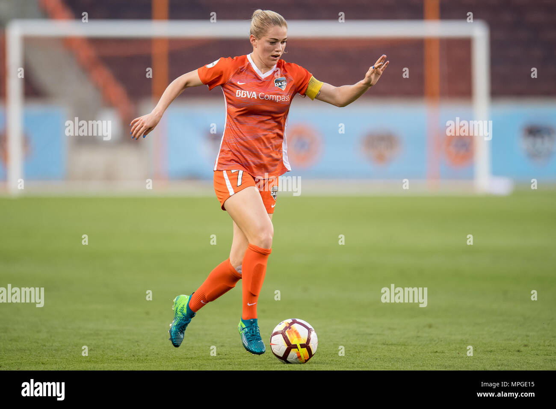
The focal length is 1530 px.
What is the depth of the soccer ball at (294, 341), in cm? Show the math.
Opposite edges: (270, 341), (317, 341)
True size ≈ 29.5 cm
Size in pixels = 317 − 270 = 47 px
Distance = focal length × true size ÷ size in pixels = 1530 × 29.5 ÷ 47 = 960.3 cm
